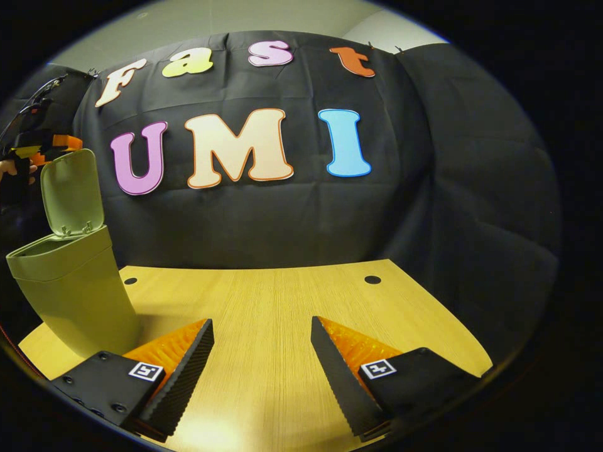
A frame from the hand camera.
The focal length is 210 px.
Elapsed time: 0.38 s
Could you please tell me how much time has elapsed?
0.38 s
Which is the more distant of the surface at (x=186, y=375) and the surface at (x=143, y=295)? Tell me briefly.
The surface at (x=143, y=295), by depth.
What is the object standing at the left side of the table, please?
A trash bin with its lid open
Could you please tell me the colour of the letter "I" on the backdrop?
Light blue
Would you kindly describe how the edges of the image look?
Dark, with curved fisheye distortion
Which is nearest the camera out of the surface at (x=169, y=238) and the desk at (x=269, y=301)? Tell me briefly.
The desk at (x=269, y=301) sits closer.
